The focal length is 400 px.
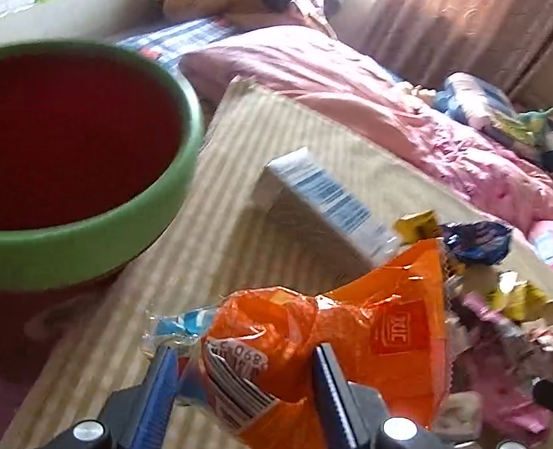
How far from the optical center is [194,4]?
1.558 metres

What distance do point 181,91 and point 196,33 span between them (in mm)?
1279

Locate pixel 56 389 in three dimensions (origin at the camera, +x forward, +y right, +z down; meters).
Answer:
(0.152, -0.102, 0.076)

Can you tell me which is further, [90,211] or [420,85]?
[420,85]

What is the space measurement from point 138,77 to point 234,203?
12.8 cm

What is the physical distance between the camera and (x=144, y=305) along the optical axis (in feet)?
0.667

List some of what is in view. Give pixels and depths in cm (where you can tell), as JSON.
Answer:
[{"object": "orange wrapper", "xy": [332, 348]}, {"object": "red bin", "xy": [25, 162], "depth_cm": 28.9}]

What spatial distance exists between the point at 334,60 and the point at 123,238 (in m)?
1.200

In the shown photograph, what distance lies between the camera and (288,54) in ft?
3.569

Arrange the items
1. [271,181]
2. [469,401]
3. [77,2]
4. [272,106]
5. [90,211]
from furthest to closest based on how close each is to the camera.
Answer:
[77,2] → [272,106] → [90,211] → [271,181] → [469,401]

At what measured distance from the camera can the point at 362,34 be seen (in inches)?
99.89

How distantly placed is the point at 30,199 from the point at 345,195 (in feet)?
0.904

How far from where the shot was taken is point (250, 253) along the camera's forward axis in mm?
260

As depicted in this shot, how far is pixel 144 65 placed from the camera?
0.280 metres

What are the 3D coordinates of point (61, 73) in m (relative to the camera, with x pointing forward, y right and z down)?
(0.266, -0.168, -0.125)

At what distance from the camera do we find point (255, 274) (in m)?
0.250

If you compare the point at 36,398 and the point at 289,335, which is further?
the point at 36,398

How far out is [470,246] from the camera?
361mm
